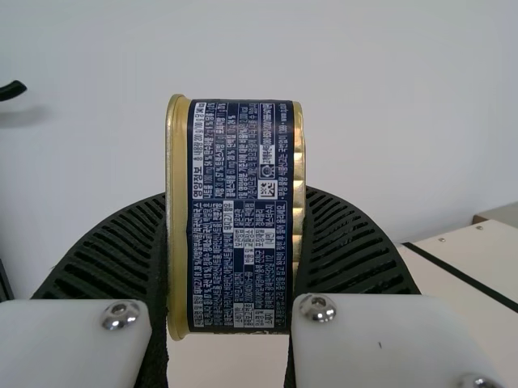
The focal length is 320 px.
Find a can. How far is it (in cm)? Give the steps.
Location: (236, 151)
Endpoints: (235, 100), (235, 332)
Apparent size = 332 − 100 = 232 px
Real size ≈ 7.8 cm
Distance = focal length × real size ÷ apparent size = 320 × 7.8 ÷ 232 = 10.8 cm
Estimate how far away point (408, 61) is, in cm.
63.3
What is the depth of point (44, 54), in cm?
41.1
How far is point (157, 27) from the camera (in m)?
0.46
